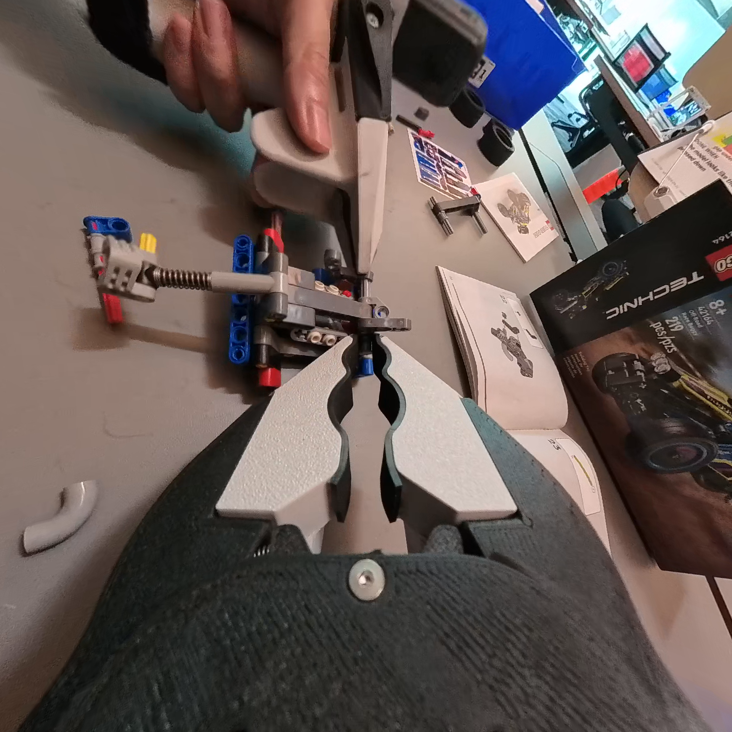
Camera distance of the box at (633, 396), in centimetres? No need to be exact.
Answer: About 25 cm from the camera.
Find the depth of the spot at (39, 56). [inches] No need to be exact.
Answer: Around 6 in.
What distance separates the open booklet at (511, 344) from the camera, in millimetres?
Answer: 246 mm from the camera.
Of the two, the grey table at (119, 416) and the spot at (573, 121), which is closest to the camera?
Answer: The grey table at (119, 416) sits closer.
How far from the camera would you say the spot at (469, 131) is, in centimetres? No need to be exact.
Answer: It's roughly 40 cm from the lens.
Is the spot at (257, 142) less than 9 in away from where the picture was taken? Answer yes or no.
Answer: yes
